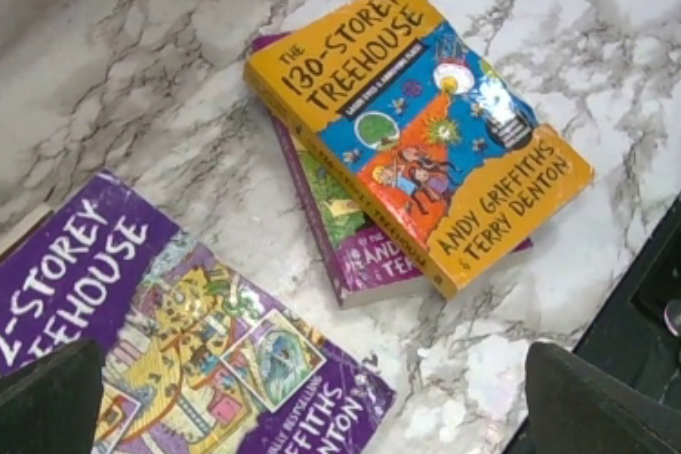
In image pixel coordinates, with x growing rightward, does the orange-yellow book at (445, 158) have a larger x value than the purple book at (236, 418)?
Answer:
Yes
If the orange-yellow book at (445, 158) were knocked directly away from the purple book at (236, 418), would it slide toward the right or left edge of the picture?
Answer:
Right
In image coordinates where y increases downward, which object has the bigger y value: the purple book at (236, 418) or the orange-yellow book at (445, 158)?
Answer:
The purple book
